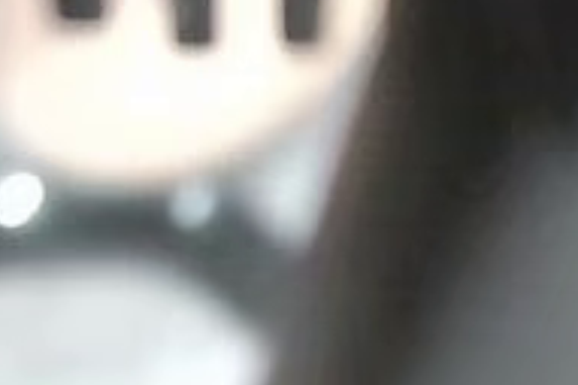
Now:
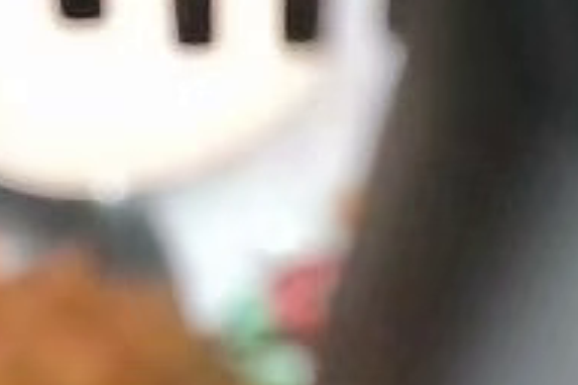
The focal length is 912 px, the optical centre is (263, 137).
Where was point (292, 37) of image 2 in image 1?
on the gripper
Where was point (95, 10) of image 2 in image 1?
on the gripper
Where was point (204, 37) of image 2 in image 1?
on the gripper
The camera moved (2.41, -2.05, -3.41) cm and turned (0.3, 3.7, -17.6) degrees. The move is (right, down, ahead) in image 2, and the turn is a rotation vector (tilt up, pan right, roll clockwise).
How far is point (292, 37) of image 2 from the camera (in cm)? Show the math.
Same point in image 1: it moves with the camera, so can't triangulate
Depth by eye ≈ 13.8 cm
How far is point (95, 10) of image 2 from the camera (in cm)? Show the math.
Same point in image 1: it moves with the camera, so can't triangulate
Depth by eye ≈ 14.7 cm
